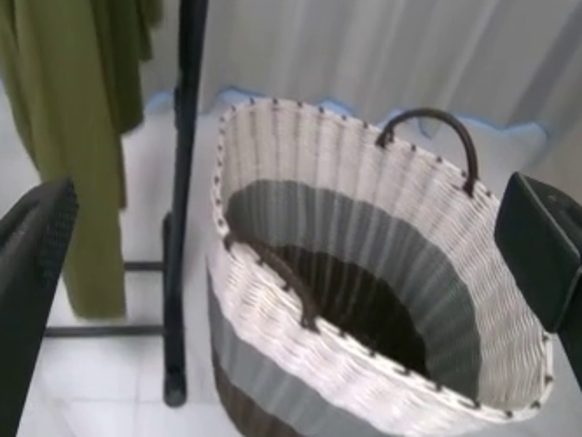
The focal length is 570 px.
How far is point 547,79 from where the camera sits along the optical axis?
4.993 feet

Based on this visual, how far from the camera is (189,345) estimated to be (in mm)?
1033

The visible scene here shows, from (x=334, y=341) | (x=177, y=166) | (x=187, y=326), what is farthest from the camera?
(x=187, y=326)

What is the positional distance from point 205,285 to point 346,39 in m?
0.704

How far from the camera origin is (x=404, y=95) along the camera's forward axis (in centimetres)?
149.0

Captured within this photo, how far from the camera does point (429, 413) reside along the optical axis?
60.5 centimetres

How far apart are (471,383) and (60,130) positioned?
23.50 inches

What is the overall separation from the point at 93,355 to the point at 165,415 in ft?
0.551

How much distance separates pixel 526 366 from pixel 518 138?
112.3cm

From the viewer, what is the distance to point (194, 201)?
1.224m

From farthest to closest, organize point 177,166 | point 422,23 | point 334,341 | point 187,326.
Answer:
point 422,23
point 187,326
point 177,166
point 334,341

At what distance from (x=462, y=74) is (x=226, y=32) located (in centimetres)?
58.2

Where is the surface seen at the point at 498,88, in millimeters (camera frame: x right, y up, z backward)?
(541, 342, -1511)

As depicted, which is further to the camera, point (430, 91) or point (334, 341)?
point (430, 91)

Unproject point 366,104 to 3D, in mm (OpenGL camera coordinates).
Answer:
(191, 298, -1475)

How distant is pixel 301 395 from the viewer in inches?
28.27

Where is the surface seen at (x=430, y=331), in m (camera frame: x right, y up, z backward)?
(0.217, -0.176, -0.906)

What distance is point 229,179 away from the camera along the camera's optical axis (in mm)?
799

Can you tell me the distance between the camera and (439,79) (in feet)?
4.739

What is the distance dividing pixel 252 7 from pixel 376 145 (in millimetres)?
637

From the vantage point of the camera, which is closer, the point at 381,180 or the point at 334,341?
the point at 334,341

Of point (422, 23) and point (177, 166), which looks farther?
point (422, 23)

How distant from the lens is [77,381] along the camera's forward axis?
95.1 cm
